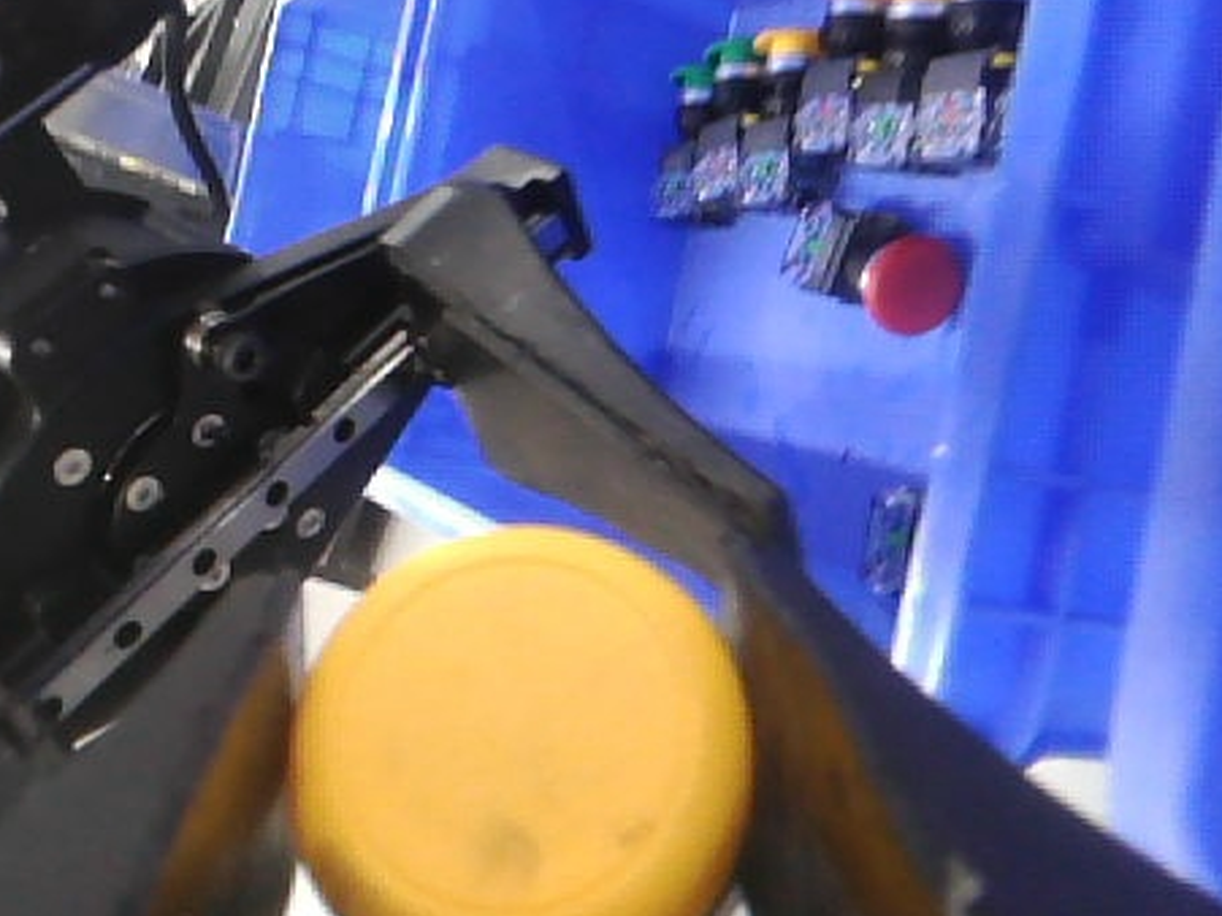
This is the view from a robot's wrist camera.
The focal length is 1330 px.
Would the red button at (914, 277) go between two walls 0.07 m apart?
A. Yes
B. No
A.

